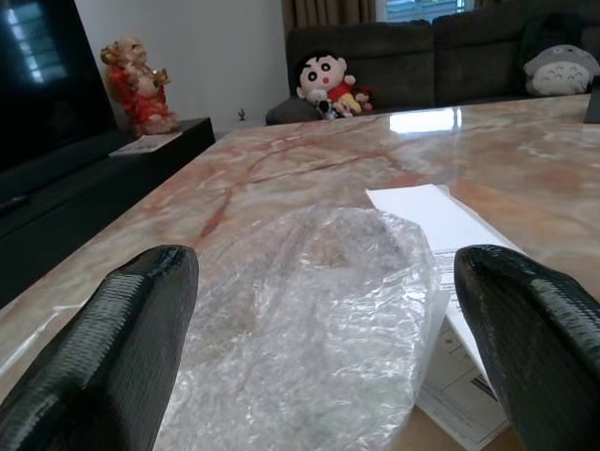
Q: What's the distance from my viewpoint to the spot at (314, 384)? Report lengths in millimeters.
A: 165 mm.
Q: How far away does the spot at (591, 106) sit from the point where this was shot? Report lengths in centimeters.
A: 61.7 cm.
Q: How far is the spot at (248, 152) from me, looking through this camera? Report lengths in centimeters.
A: 73.6 cm.
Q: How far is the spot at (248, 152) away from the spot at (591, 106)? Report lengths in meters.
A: 0.545 m.
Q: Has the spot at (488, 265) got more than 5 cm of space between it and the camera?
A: Yes.
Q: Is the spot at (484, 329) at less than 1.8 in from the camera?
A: No.
